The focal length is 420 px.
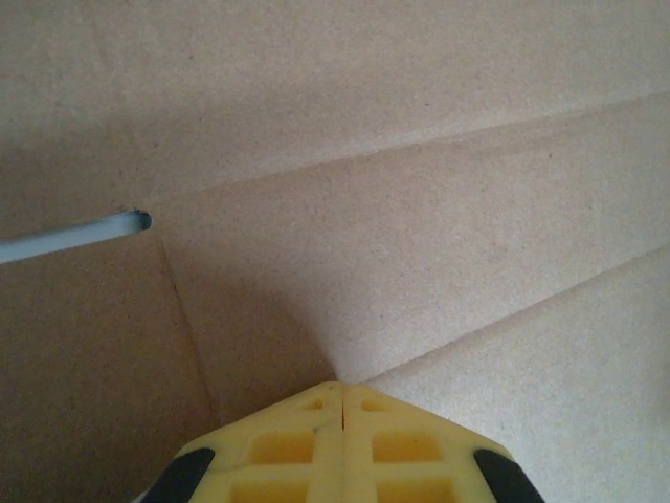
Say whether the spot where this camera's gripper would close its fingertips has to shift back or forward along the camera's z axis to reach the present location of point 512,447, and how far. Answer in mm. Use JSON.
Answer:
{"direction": "forward", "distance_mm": 26}

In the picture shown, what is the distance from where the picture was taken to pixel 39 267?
0.239 feet

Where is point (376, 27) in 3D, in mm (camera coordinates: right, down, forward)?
(10, -53, 97)

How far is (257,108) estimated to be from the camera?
8.7 centimetres

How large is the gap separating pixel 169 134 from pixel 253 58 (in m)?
0.02

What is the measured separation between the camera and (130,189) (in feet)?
0.26

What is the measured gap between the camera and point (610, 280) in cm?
13.3

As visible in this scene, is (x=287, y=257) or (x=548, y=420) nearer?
(x=287, y=257)

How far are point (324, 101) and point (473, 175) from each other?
4.5 cm

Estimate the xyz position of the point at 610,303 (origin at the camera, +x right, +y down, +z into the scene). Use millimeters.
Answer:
(91, 16, 134)

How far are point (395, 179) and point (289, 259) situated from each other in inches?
1.28

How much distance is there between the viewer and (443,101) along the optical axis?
0.345ft

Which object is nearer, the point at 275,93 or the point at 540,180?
the point at 275,93

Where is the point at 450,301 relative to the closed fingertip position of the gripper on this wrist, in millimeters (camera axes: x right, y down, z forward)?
(29, -22, 15)

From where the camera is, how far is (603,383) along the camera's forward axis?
0.13 meters

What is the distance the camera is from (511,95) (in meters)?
0.11

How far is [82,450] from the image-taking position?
0.252 feet

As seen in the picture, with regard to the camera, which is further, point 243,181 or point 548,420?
point 548,420

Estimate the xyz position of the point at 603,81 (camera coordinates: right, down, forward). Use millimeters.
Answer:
(85, -54, 129)

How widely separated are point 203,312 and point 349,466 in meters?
0.04

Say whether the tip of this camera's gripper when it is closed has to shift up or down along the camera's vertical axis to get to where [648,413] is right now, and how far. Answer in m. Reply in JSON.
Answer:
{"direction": "down", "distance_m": 0.022}

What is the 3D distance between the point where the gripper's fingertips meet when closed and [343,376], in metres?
0.007

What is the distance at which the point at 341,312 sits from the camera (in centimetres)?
9.6

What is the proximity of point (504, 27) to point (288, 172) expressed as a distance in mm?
75
